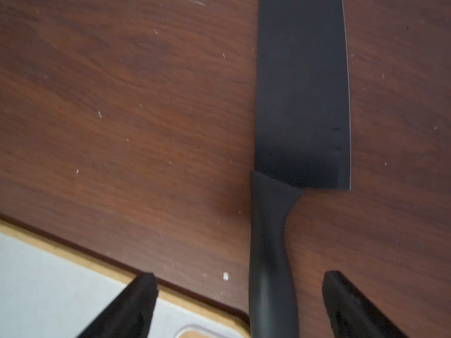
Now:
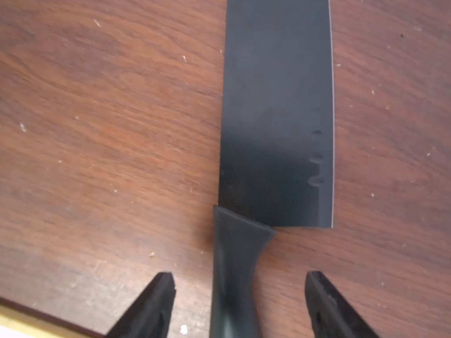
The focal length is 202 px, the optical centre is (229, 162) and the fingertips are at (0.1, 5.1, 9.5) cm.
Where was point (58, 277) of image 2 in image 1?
[126, 231]
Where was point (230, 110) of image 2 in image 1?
[263, 95]
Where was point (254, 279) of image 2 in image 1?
[284, 234]
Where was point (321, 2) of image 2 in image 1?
[335, 4]
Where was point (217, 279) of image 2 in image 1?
[254, 233]
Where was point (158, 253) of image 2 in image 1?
[204, 213]
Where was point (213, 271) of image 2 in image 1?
[251, 227]
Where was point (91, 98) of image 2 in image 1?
[151, 89]
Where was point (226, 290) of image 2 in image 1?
[262, 243]
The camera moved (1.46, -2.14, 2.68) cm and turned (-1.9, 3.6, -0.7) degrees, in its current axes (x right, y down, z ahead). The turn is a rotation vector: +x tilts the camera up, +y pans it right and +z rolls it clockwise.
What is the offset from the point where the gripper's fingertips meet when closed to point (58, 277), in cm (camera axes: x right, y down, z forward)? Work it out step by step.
Same point in image 1: (126, 231)
Lens distortion: small
Without the rotation = (126, 231) rotated by (1.9, -3.6, 0.7) degrees = (110, 225)
Shift in x = 110 - 58 = 52 px
Pixels from centre = 110 - 229 = -119 px
Depth = (focal length * move right - pixels from centre * move ahead) / shift = (202 * 1.46 - (-119) * 2.68) / 52 = (294.92 - (-318.92)) / 52 = 613.84 / 52 = 11.8 cm
Right of the camera ~ -10.1 cm
Down from the camera ~ 6.3 cm
From the fingertips = (right, down, depth) - fingertips = (-10.1, 6.3, 11.8) - (0.1, 5.1, 9.5) = (-10.2, 1.2, 2.3) cm
If I closed now, would that point be between the fingertips? no
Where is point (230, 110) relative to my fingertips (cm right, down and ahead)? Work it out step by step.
Same point in image 1: (263, 95)
Lens distortion: small, but non-square pixels can throw off triangulation
Estimated depth ~ 12.1 cm
Right of the camera ~ 0.0 cm
Down from the camera ~ -2.9 cm
From the fingertips = (right, down, depth) - fingertips = (0.0, -2.9, 12.1) - (0.1, 5.1, 9.5) = (-0.1, -8.0, 2.6) cm
If I closed now, would that point be between the fingertips? no
